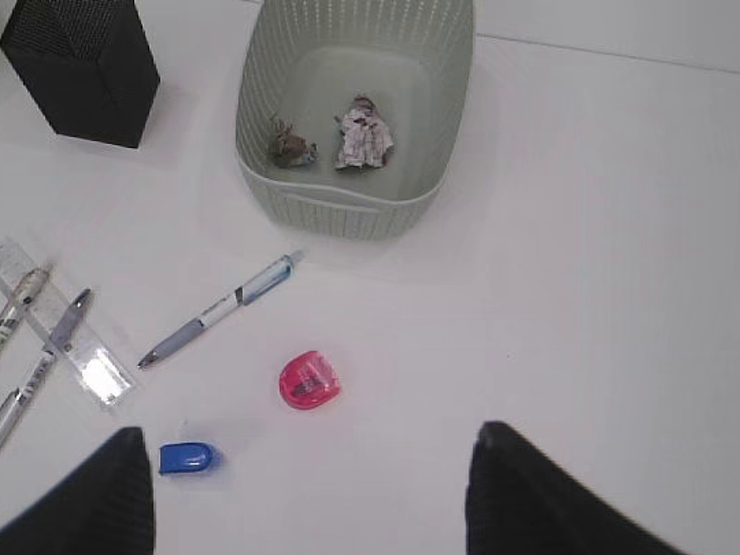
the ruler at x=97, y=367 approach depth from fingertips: 338 mm.
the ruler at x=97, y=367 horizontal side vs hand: Left.
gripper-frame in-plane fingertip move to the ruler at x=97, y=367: 148 mm to the left; 177 mm down.
